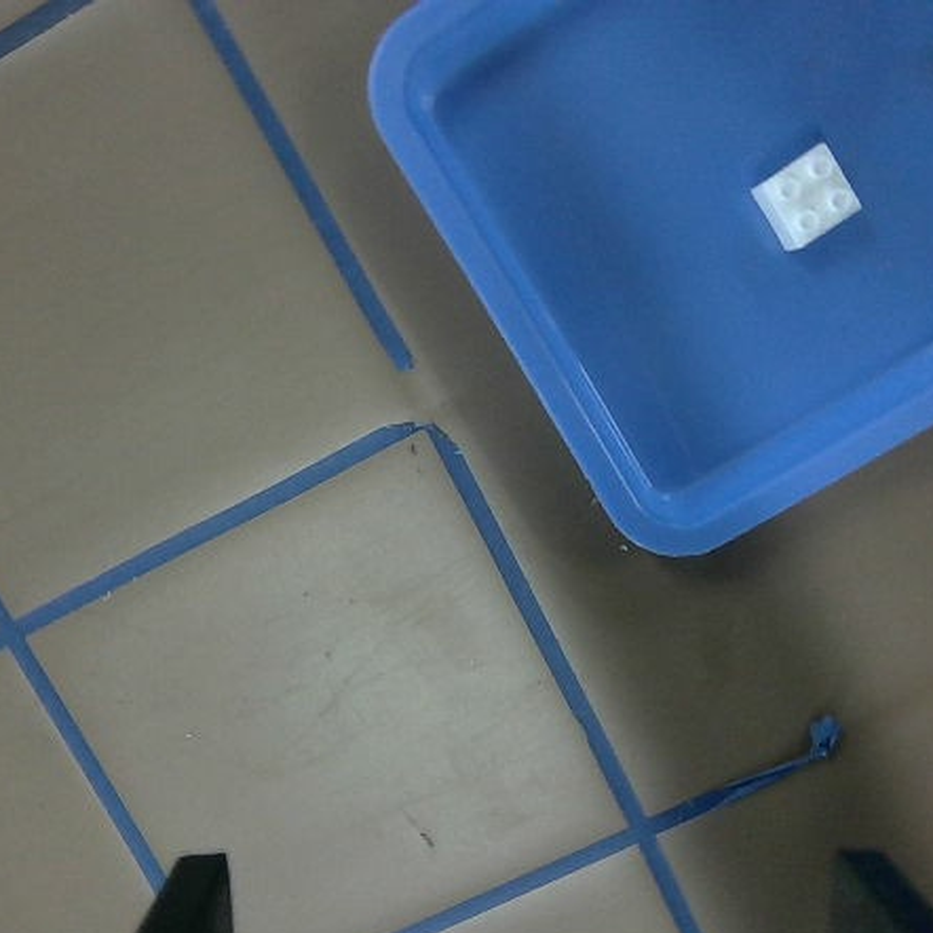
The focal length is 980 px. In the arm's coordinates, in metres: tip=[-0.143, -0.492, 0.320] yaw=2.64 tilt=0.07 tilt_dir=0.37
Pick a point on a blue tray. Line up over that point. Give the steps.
Blue tray: pixel (583, 142)
Going straight down, the gripper lands at: (513, 520)
Error right in the image ≈ 0.033 m
Error up in the image ≈ 0.180 m
Image right, in the arm's axes = (cos(yaw), sin(yaw)) = (cos(2.64), sin(2.64)) = (-0.877, 0.481)
Image up, in the arm's axes = (-sin(yaw), cos(yaw)) = (-0.481, -0.877)
Move = error right * image right + error up * image up = 0.033 * (-0.877, 0.481) + 0.180 * (-0.481, -0.877) = (-0.116, -0.142) m
Goal = tip + move = (-0.143, -0.492) + (-0.116, -0.142) = (-0.259, -0.634) m
Length of the move = sqrt((-0.116)^2 + (-0.142)^2) = 0.183 m
Lined up to begin with (within 0.02 m)? 0.183 >= 0.02, so no
